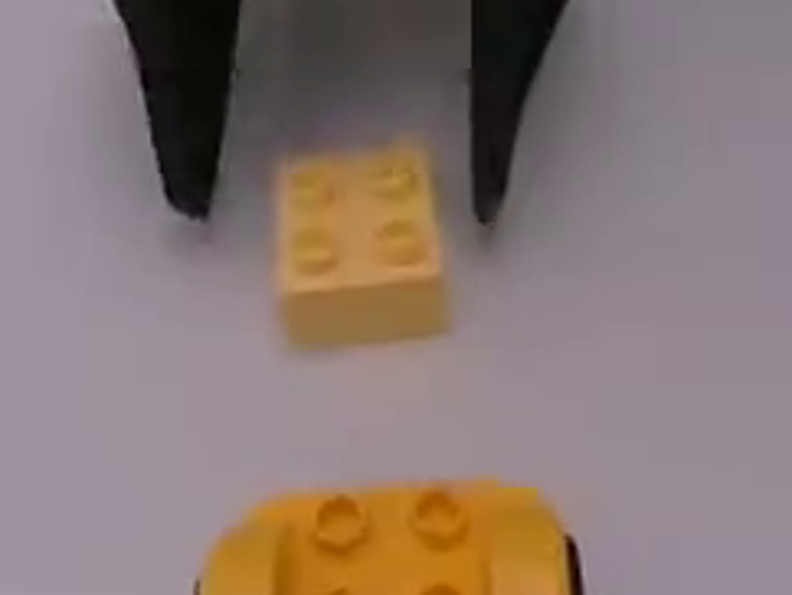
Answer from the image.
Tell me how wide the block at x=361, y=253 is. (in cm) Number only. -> 3.1
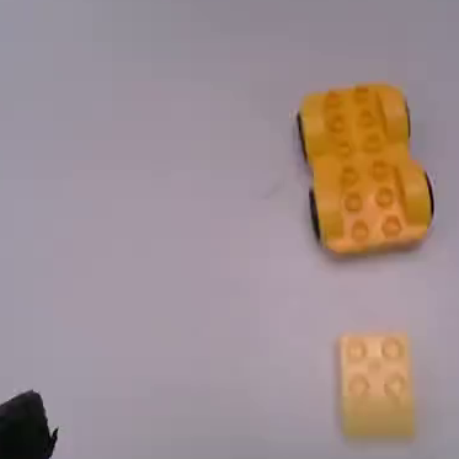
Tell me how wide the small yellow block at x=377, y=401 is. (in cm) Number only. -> 3.2
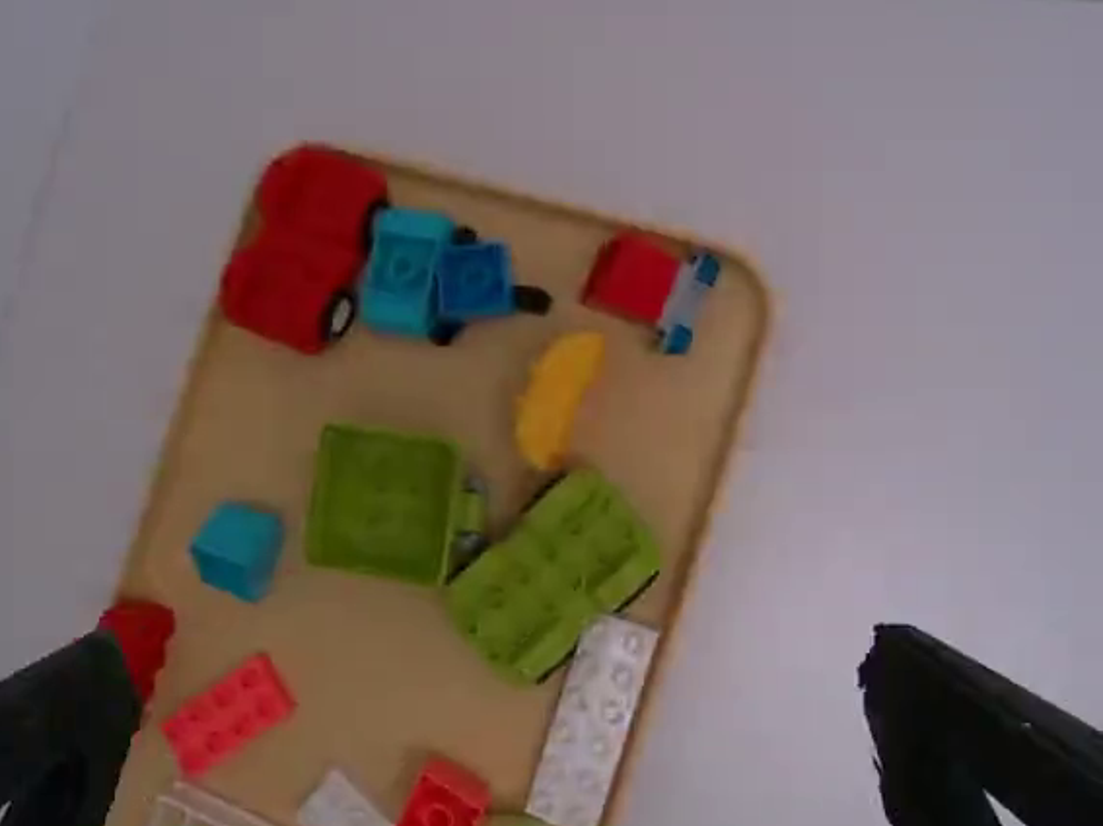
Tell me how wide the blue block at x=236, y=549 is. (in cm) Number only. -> 3.9
